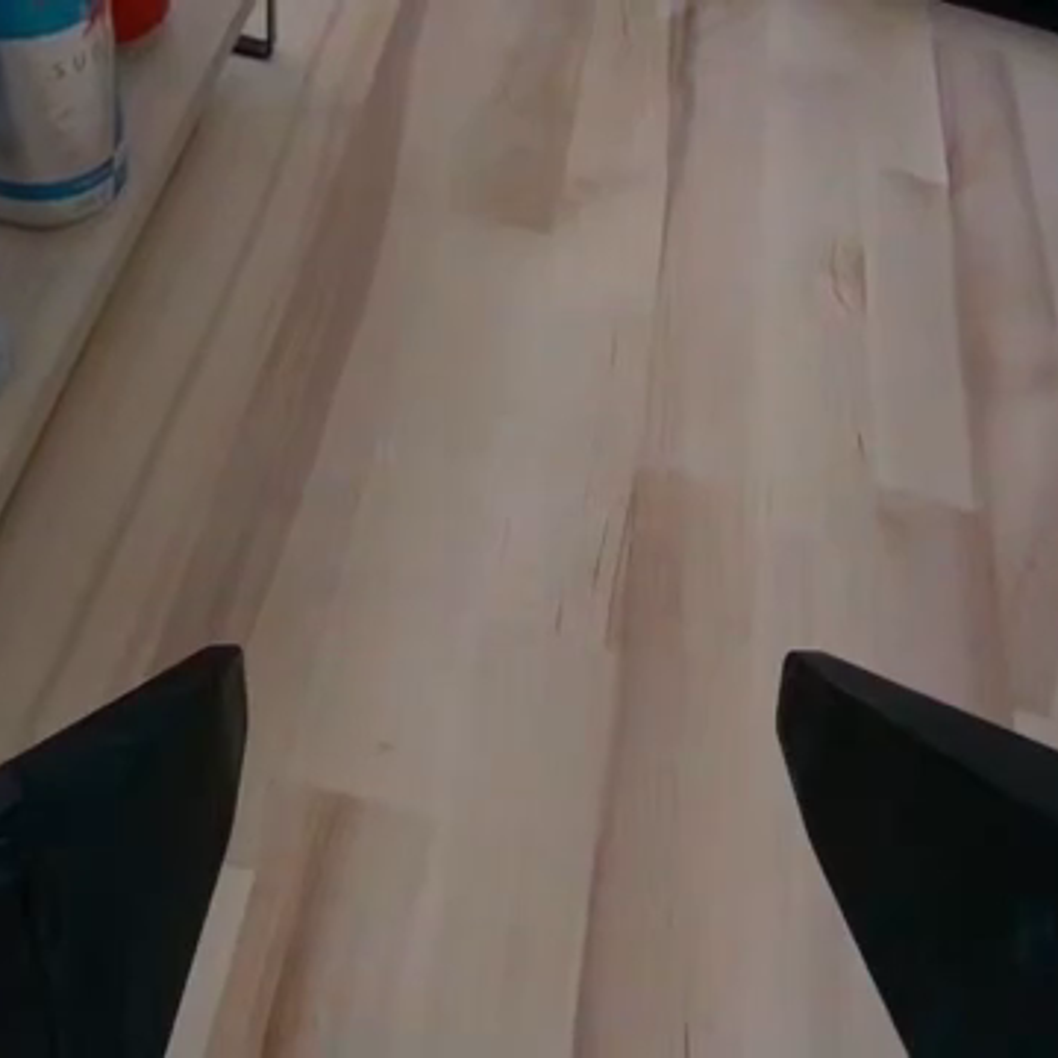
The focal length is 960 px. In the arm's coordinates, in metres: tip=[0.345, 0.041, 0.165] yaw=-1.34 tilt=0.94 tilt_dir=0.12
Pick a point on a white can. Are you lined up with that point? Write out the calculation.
White can: at (36, 48)
Spot straight below the gripper: (395, 963)
Offset right in the image ≈ -0.112 m
Offset up in the image ≈ 0.197 m
Image right, in the arm's axes = (cos(yaw), sin(yaw)) = (cos(-1.34), sin(-1.34)) = (0.229, -0.973)
Image up, in the arm's axes = (-sin(yaw), cos(yaw)) = (0.973, 0.229)
Move = offset right · image right + offset up · image up = -0.112 · (0.229, -0.973) + 0.197 · (0.973, 0.229) = (0.166, 0.154) m
Target = tip + move = (0.345, 0.041) + (0.166, 0.154) = (0.511, 0.195) m
Distance to move = √(0.166² + 0.154²) = 0.226 m
Lined up (within 0.02 m)? 0.226 ≥ 0.02, so no
